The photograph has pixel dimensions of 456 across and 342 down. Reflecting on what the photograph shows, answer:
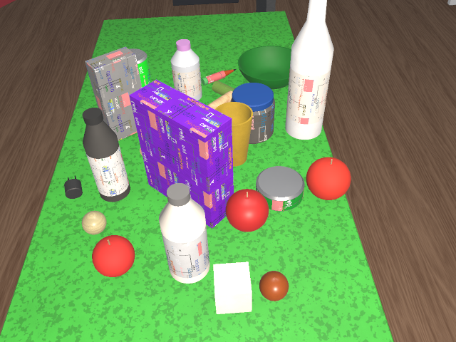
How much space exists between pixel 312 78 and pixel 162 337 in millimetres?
506

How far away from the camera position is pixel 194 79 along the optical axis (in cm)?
97.3

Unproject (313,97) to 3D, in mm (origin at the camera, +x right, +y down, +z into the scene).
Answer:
(161, -138, 835)

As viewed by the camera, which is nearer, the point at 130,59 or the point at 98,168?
the point at 98,168

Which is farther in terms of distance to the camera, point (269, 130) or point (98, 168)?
point (269, 130)

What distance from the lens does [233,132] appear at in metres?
0.79

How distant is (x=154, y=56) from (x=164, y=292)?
27.61 inches

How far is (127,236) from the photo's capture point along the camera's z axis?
2.433 feet

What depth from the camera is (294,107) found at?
0.86 metres

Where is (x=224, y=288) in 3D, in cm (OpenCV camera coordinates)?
(-0.4, 16.2, 60.8)

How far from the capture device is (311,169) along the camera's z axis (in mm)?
762

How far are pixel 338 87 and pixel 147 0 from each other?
1743 mm

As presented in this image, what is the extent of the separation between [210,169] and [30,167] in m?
1.67

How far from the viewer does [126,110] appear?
2.915 feet

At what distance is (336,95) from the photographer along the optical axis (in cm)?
241.6

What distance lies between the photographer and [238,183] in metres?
0.82

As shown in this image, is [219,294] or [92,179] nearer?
[219,294]
